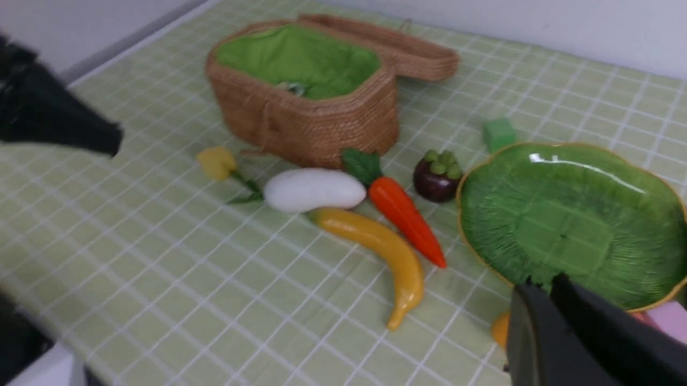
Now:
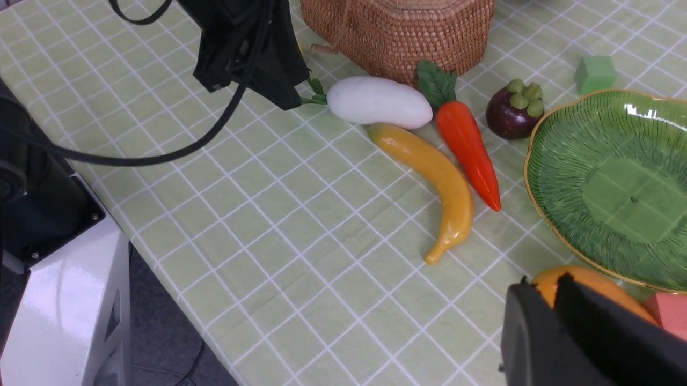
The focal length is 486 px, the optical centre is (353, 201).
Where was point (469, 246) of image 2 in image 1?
[426, 306]
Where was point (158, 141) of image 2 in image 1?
[101, 263]
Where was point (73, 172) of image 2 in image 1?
[15, 309]
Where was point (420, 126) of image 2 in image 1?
[357, 204]
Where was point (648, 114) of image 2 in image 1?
[553, 160]
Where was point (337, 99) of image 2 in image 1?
[273, 194]
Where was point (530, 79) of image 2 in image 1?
[445, 147]
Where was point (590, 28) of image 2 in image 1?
[484, 98]
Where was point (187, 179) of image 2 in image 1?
[136, 294]
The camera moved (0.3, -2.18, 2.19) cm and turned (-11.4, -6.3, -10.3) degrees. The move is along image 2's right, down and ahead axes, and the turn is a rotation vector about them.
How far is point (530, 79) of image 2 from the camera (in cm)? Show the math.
In image 1: (445, 147)
Lens distortion: small
Without the rotation = (445, 147) rotated by (11.4, 6.3, 10.3) degrees = (525, 67)
Parallax in y = 67 - 79 = -12 px
Pixels from centre = 67 - 201 = -134 px
Depth = (focal length × move down - pixels from centre × move ahead) / parallax = (486 × (-2.18) - (-134) × 2.19) / (-12) = (-1059.48 - (-293.46)) / (-12) = -766.02 / (-12) = 63.8 cm
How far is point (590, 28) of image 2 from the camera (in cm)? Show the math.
In image 1: (484, 98)
Lens distortion: small
Without the rotation = (484, 98) rotated by (11.4, 6.3, 10.3) degrees = (581, 19)
Parallax in x = 581 - 590 = -9 px, too small to triangulate
Estimated depth ≈ 69.0 cm
